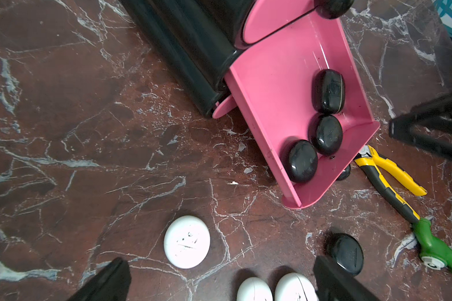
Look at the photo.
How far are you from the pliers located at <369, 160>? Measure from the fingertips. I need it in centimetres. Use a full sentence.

Distance from the claw tips to the pliers located at <369, 160> is estimated at 31.1 centimeters.

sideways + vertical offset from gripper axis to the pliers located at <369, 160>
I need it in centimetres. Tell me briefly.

Go 22.9 centimeters right and 5.6 centimeters down.

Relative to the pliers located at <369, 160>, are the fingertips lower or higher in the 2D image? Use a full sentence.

The fingertips are lower in the 2D image.

